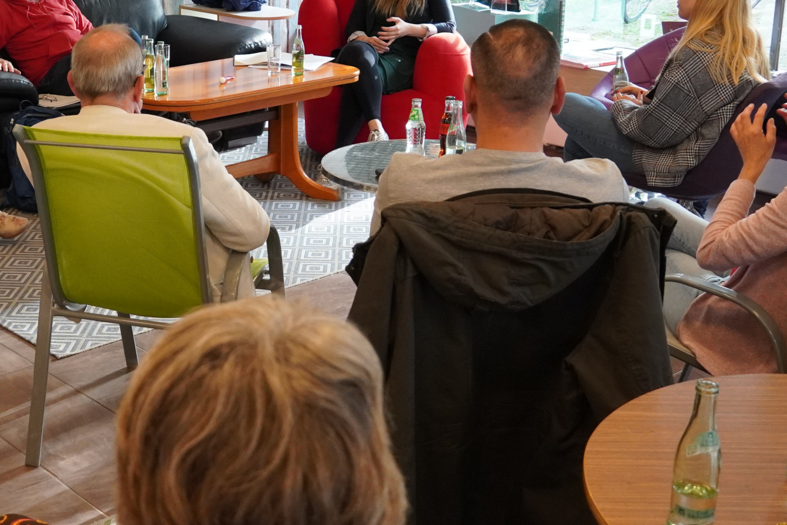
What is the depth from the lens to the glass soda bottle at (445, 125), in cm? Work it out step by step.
Edge pixels: (450, 96), (440, 155)
True size across the view ~ 19.0 cm
Size in the image = sqrt((450 - 440)**2 + (155 - 96)**2) = 60 px
Focal length ~ 1180 px
Distance from the camera = focal length * true size / size in the image = 1180 * 19.0 / 60 = 373.7 cm
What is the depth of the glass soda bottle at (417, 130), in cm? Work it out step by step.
Edge pixels: (416, 98), (416, 152)
True size across the view ~ 18.7 cm
Size in the image = 152 - 98 = 54 px
Distance from the camera = focal length * true size / size in the image = 1180 * 18.7 / 54 = 408.6 cm
